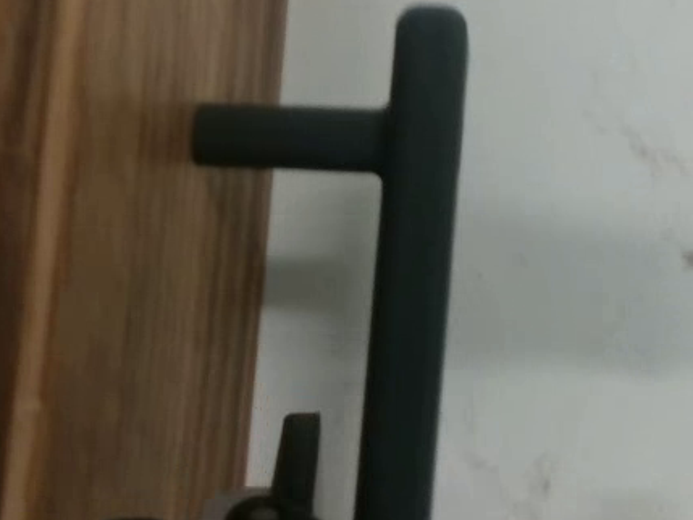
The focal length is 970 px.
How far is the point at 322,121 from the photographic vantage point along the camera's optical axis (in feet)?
0.668

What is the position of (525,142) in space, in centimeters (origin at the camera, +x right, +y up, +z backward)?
(4.9, 3.2, -26.4)

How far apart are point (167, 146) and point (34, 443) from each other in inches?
2.65

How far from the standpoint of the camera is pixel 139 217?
0.182 m

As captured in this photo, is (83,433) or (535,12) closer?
(83,433)

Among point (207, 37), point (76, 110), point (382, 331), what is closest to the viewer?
point (76, 110)

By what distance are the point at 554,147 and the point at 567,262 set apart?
31 millimetres

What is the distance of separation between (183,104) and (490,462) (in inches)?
4.92

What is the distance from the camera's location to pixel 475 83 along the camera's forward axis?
26.8 cm

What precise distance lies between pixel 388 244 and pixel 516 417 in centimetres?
8.7

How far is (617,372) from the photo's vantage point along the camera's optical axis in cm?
25.4

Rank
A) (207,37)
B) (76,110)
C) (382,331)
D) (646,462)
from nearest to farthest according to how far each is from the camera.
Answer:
1. (76,110)
2. (382,331)
3. (207,37)
4. (646,462)

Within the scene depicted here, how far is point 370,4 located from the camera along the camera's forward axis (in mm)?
276

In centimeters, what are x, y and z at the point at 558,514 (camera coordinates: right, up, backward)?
(5.5, -6.6, -25.3)

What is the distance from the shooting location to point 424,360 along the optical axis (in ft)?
0.620

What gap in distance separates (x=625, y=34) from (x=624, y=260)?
0.061 m

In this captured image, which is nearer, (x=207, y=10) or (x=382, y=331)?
(x=382, y=331)

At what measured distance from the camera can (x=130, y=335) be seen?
18.1 cm

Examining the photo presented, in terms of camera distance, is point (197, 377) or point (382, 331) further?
point (197, 377)

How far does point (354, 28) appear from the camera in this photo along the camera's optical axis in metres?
0.276

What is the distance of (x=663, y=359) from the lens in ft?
0.826

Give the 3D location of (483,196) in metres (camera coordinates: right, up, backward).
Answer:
(0.037, 0.017, -0.265)
